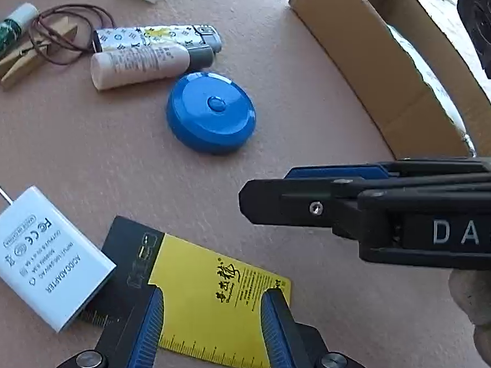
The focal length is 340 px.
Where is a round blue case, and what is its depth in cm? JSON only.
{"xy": [212, 112], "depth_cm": 17.6}
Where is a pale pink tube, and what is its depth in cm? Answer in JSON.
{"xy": [145, 64], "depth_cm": 16.8}
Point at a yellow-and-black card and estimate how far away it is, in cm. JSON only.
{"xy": [212, 299], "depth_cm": 15.2}
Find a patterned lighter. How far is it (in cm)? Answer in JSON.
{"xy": [156, 39], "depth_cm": 18.6}
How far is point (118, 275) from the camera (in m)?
0.141
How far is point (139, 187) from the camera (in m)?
0.161
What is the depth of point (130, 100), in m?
0.176
